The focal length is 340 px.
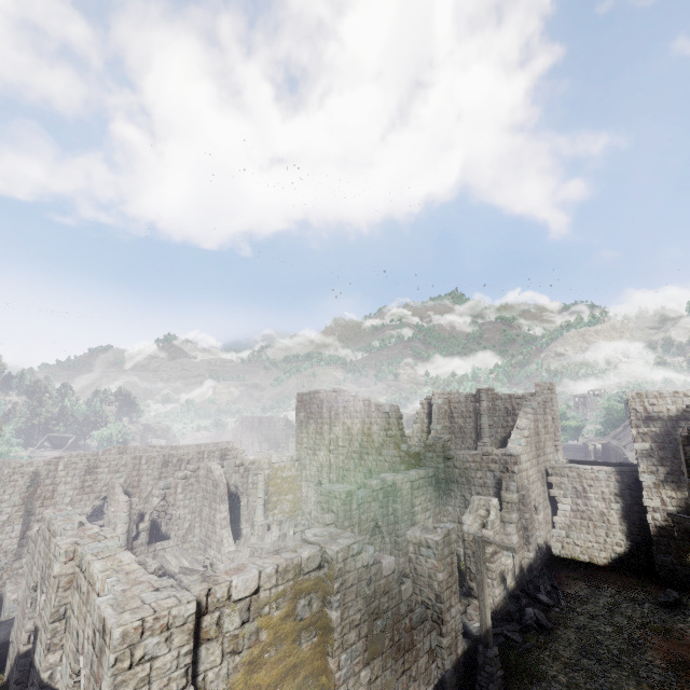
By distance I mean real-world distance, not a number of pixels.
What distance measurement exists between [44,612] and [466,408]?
30.4m

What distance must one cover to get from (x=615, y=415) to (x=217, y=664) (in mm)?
70563

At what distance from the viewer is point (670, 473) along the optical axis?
19.0 m

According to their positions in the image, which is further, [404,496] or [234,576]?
[404,496]

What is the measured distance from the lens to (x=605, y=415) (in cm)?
5809

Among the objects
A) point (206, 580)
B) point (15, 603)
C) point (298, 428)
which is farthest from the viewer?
point (298, 428)

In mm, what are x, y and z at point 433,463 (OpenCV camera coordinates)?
(6059, 8041, 23500)

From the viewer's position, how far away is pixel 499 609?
49.1 feet

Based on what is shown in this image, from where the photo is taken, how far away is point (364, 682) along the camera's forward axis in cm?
872

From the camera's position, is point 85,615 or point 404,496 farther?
point 404,496

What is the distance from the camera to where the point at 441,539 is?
40.9 ft

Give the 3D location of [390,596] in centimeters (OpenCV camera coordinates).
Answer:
(139, 764, 1048)

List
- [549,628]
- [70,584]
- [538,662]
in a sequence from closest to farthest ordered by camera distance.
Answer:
[70,584], [538,662], [549,628]

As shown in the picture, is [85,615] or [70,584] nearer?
[85,615]

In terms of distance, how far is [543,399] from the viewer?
1033 inches

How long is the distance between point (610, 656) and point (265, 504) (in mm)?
23105

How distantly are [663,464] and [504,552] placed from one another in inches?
412

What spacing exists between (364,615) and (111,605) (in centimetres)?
613

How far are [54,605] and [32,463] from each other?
18.3 meters

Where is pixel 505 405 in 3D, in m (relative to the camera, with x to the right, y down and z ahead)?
(13.97, 5.32, 30.11)

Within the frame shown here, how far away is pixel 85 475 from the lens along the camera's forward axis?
23672mm

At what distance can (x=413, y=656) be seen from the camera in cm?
1086

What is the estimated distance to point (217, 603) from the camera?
677 cm
